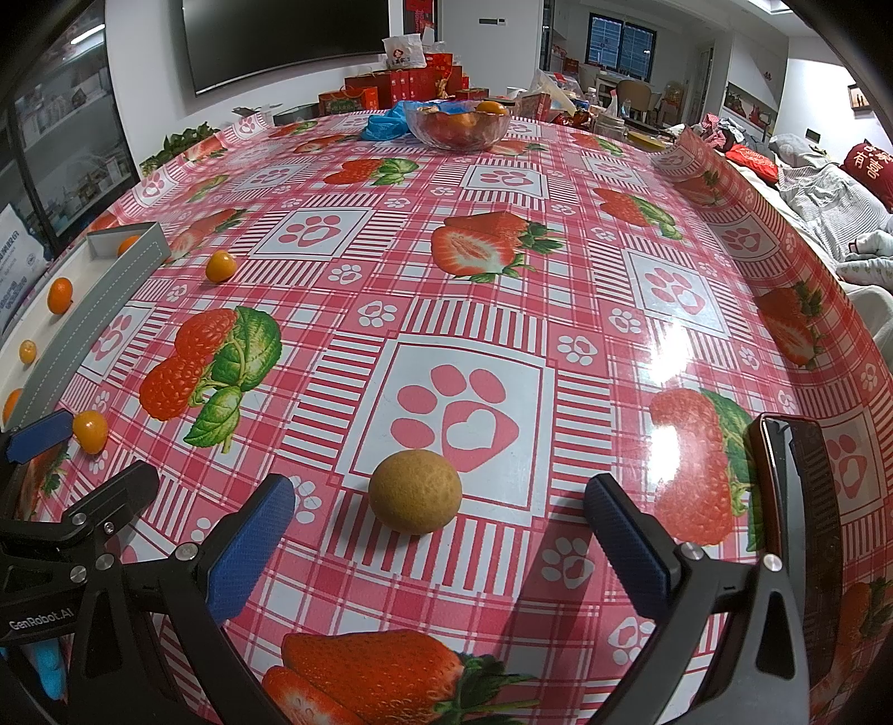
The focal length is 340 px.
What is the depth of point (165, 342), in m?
0.16
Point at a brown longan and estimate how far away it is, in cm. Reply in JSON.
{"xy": [414, 491], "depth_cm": 9.0}
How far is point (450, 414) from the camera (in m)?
0.13
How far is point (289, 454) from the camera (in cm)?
12.2
